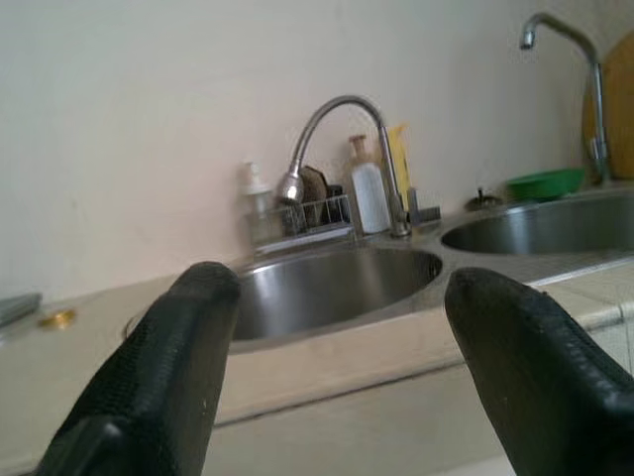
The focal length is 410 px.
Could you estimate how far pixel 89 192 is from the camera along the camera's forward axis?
30.84 inches

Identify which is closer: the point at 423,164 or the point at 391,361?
the point at 391,361

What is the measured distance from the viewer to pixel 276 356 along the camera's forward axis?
1.091 feet

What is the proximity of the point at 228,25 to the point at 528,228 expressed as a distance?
0.699m

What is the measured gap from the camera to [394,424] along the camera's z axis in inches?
10.31

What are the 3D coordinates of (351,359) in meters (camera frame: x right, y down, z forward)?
(0.025, 0.093, 0.306)

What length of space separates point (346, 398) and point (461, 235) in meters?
0.517

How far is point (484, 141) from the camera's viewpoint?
0.853m

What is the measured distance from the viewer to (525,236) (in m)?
0.757

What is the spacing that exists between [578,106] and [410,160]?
397mm

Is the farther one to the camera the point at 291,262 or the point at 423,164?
the point at 423,164

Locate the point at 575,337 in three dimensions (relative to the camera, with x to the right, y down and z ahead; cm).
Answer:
(4.2, 1.6, 6.5)

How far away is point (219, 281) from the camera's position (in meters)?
0.091

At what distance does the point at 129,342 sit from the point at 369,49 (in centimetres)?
85.3

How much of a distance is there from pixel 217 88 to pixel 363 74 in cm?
29.1

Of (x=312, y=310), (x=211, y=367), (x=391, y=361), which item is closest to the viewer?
(x=211, y=367)

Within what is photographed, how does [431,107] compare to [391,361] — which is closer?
[391,361]

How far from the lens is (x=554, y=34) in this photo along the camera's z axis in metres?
0.848

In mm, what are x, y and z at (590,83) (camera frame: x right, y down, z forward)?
(541, -304, 791)

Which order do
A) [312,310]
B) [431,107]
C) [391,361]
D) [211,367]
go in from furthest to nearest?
[431,107]
[312,310]
[391,361]
[211,367]

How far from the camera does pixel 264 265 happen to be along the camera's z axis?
71.1cm

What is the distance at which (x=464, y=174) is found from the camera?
85.4cm

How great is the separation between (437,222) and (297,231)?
0.898 ft
